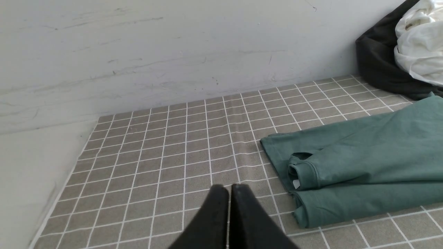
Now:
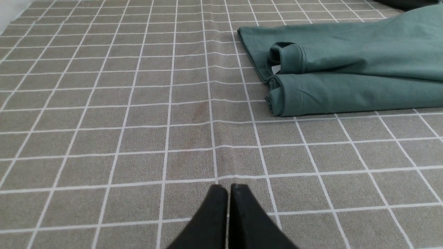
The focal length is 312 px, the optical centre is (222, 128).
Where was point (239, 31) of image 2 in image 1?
[261, 142]
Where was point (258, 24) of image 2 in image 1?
[276, 130]
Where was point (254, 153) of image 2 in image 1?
out of view
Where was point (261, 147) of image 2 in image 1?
out of view
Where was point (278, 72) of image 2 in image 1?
[298, 188]
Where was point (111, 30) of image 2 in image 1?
[158, 153]
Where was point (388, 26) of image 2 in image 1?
[387, 126]
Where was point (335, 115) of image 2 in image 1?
[353, 221]
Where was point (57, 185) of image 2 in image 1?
out of view
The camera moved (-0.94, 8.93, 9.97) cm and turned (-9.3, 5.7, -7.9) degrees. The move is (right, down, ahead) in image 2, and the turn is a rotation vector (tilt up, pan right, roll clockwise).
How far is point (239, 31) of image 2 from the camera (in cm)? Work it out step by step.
In image 1: (261, 142)
Lens distortion: small
Corrected for the turn = (261, 142) rotated by (9.3, -5.7, 7.9) degrees = (231, 94)
Shift in y = 94 - 31 = 63 px
Pixels from centre = 94 - 128 = -34 px
Depth = (focal length * move down - pixels from centre * move ahead) / shift = (312 * 8.93 - (-34) * 9.97) / 63 = (2786.16 - (-338.98)) / 63 = 3125.14 / 63 = 49.6 cm
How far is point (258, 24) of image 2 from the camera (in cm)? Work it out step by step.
In image 1: (276, 130)
Lens distortion: small
Corrected for the turn = (276, 130) rotated by (9.3, -5.7, 7.9) degrees = (248, 85)
Shift in y = 85 - 24 = 61 px
Pixels from centre = 85 - 128 = -43 px
Depth = (focal length * move down - pixels from centre * move ahead) / shift = (312 * 8.93 - (-43) * 9.97) / 61 = (2786.16 - (-428.71)) / 61 = 3214.87 / 61 = 52.7 cm
